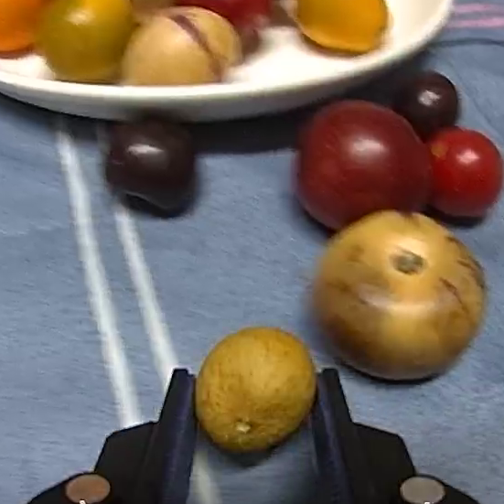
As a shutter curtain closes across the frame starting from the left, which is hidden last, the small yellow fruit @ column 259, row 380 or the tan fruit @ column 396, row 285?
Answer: The tan fruit.
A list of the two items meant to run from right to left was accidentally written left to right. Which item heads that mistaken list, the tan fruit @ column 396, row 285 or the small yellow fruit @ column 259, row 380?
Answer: The small yellow fruit.
